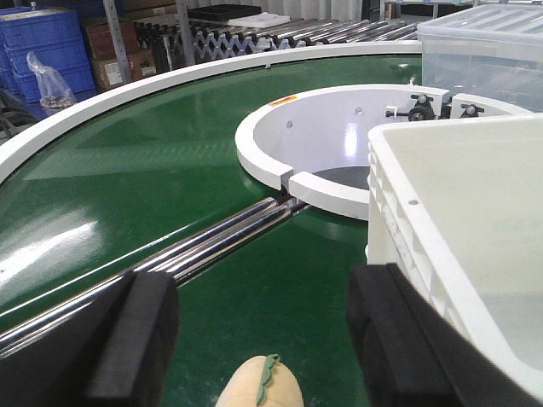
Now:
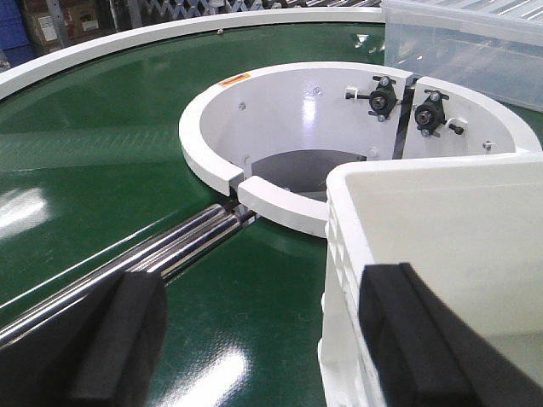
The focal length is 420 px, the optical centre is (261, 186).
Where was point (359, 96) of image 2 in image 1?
[398, 114]
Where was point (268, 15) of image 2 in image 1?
[312, 51]
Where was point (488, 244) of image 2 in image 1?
[513, 197]
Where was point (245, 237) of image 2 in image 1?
[296, 222]
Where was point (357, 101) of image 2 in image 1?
[397, 119]
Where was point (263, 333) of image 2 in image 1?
[315, 292]
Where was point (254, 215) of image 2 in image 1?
[303, 206]
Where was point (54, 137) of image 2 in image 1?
[128, 150]
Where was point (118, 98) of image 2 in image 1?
[180, 120]
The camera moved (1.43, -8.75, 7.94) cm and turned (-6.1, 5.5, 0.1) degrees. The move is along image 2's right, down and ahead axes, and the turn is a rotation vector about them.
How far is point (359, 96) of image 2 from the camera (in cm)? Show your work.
In image 1: (398, 114)
Lens distortion: small
Corrected for the turn = (398, 114) rotated by (6.1, -5.5, -0.1) degrees = (357, 69)
Disparity in y = 69 - 96 = -27 px
Pixels from centre = 69 - 186 = -117 px
Depth = (focal length * move down - pixels from centre * move ahead) / disparity = (420 * (-8.75) - (-117) * 7.94) / (-27) = (-3675 - (-928.98)) / (-27) = -2746.02 / (-27) = 101.7 cm
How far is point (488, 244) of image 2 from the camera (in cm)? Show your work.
In image 1: (513, 197)
Lens distortion: small
Corrected for the turn = (513, 197) rotated by (6.1, -5.5, -0.1) degrees = (462, 152)
Disparity in y = 152 - 244 = -92 px
Pixels from centre = 152 - 186 = -34 px
Depth = (focal length * move down - pixels from centre * move ahead) / disparity = (420 * (-8.75) - (-34) * 7.94) / (-92) = (-3675 - (-269.96)) / (-92) = -3405.04 / (-92) = 37.0 cm
